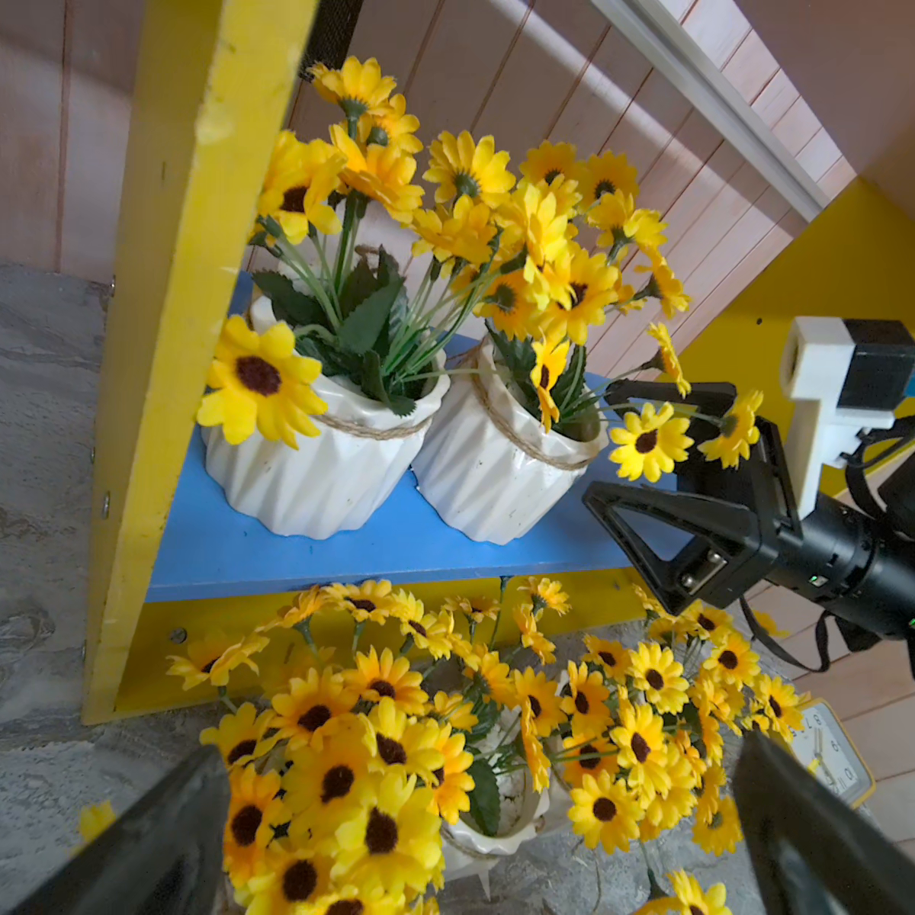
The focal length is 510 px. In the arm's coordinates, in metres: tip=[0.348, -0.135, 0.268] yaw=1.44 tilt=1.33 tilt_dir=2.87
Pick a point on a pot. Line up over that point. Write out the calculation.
Pot: at (499, 825)
Going straight down, the gripper lands at: (300, 879)
Error right in the image ≈ 0.122 m
Error up in the image ≈ 0.045 m
Image right, in the arm's axes = (cos(yaw), sin(yaw)) = (cos(1.44), sin(1.44)) = (0.130, 0.991)
Image up, in the arm's axes = (-sin(yaw), cos(yaw)) = (-0.991, 0.130)
Move = error right × image right + error up × image up = 0.122 × (0.130, 0.991) + 0.045 × (-0.991, 0.130) = (-0.029, 0.127) m
Goal = tip + move = (0.348, -0.135) + (-0.029, 0.127) = (0.319, -0.008) m
Distance to move = √((-0.029)² + 0.127²) = 0.130 m
Lined up before the move (within 0.02 m)? 0.130 ≥ 0.02, so no
